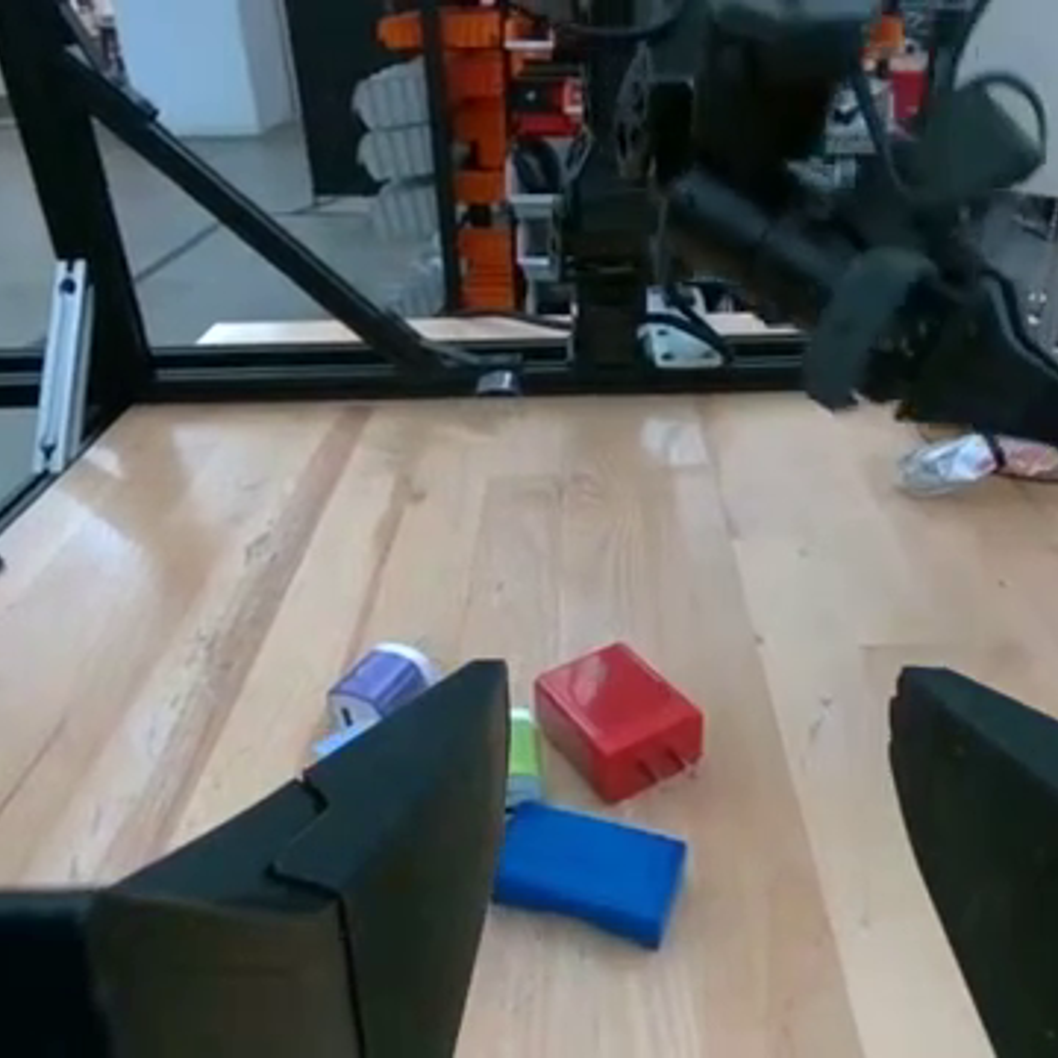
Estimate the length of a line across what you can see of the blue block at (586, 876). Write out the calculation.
Real span ≈ 3.4 cm
Endpoints: (575, 918), (603, 821)
Span in the image = sqrt((603 - 575)^2 + (918 - 821)^2) = 101 px
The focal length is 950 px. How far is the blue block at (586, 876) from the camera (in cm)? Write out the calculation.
Distance from the camera = focal length * real span / span in the image = 950 * 3.4 / 101 = 32.0 cm
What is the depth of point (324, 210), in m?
3.705
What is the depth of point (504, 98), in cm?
241.7
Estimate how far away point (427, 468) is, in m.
0.605
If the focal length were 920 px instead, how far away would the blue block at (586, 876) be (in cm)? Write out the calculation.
Distance from the camera = focal length * real span / span in the image = 920 * 3.4 / 101 = 31.0 cm
